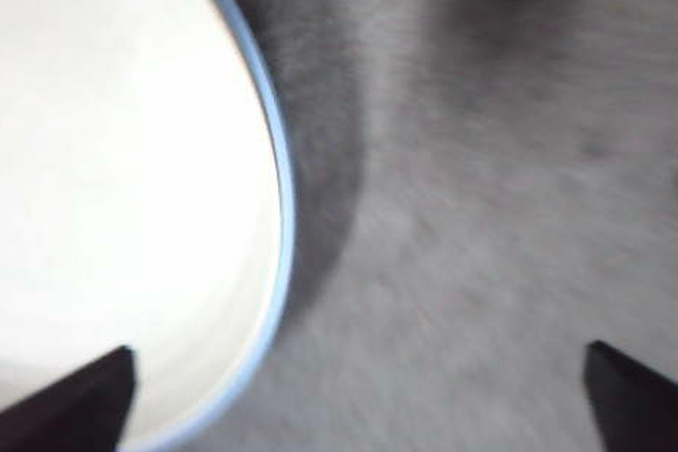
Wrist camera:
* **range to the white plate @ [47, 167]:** 0.206 meters.
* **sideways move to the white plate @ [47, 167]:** Left: 0.099 meters.
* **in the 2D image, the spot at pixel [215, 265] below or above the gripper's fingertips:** Above.
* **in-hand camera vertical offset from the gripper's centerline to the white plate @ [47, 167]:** Up: 0.009 meters.
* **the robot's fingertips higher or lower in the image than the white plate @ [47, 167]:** Lower.
